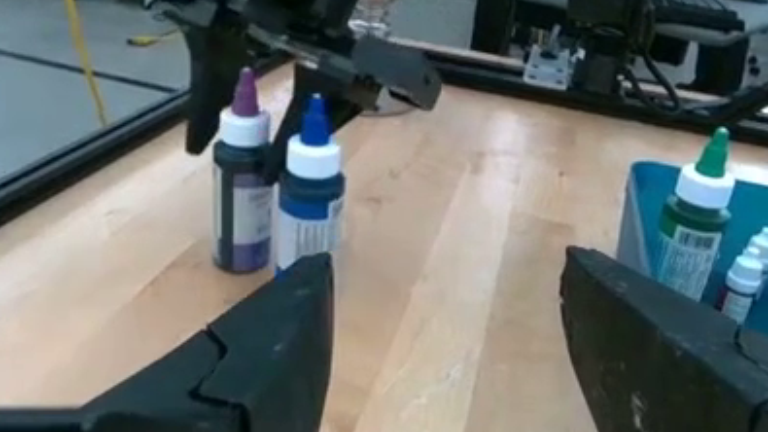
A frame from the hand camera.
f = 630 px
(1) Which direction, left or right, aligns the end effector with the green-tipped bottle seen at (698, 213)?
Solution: right
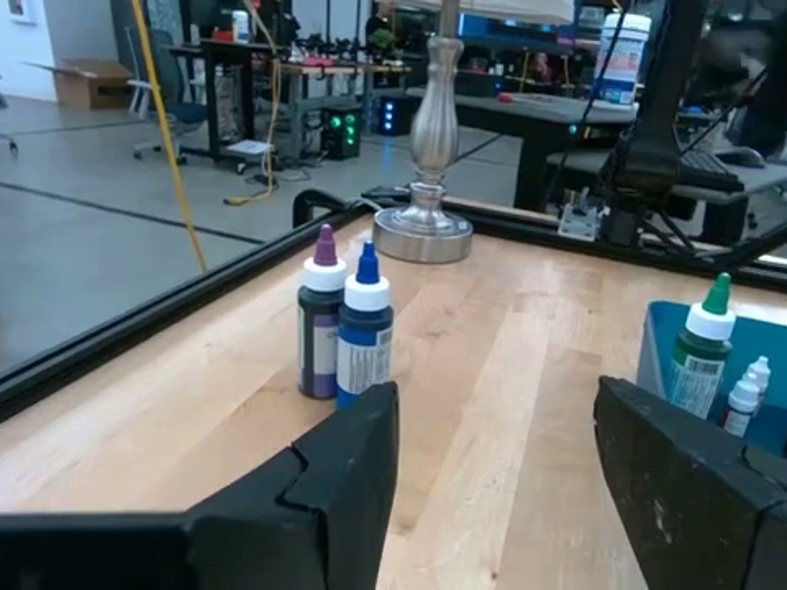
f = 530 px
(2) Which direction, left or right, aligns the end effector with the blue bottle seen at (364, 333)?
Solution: left
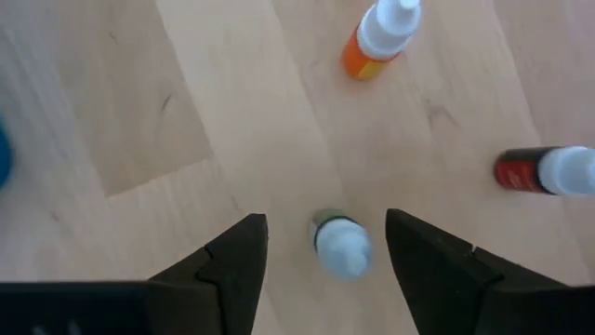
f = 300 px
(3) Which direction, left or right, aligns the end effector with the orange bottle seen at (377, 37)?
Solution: right
